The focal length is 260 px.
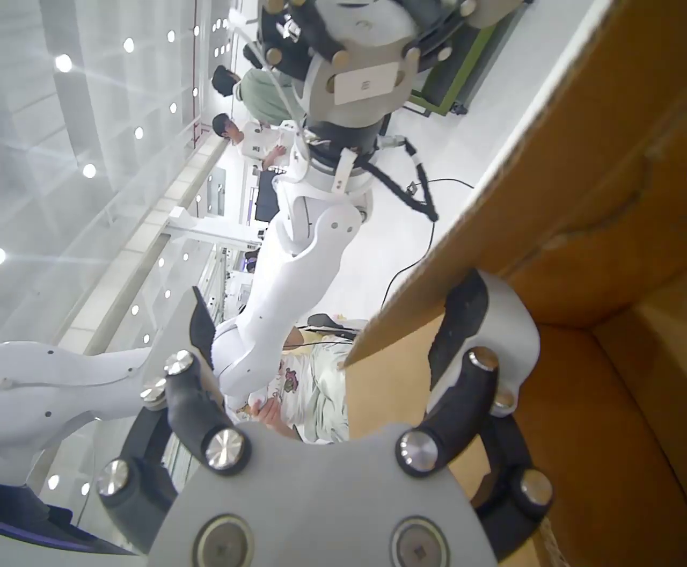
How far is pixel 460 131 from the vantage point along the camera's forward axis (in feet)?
4.416

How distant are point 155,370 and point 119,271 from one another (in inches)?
223.12

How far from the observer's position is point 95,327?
3.718 metres

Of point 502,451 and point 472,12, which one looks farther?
point 472,12

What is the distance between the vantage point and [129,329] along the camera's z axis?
4344 millimetres

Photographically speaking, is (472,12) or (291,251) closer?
(472,12)

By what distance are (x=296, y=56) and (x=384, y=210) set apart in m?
2.042

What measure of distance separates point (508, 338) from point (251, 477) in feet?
0.254

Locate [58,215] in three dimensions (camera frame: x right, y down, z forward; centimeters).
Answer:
(-402.2, -85.1, 342.6)

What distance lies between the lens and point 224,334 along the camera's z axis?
0.386 meters

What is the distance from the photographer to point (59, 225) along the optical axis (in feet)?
11.404

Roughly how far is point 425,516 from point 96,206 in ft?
18.872

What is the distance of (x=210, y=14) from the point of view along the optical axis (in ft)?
15.528

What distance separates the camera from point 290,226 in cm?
26.4

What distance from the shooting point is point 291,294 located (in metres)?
0.289

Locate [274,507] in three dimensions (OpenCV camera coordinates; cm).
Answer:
(-1.2, 4.6, 4.7)

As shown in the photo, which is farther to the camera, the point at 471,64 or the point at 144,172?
the point at 144,172

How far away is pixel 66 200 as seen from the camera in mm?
3501

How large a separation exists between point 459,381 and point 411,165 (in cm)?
190.8

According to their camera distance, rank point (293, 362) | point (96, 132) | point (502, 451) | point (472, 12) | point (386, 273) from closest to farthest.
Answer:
1. point (502, 451)
2. point (472, 12)
3. point (293, 362)
4. point (386, 273)
5. point (96, 132)

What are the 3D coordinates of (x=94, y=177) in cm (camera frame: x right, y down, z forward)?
(-387.3, -155.0, 387.2)

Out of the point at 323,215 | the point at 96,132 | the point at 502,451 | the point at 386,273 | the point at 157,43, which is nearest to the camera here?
the point at 502,451

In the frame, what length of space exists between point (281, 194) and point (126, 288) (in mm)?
5320
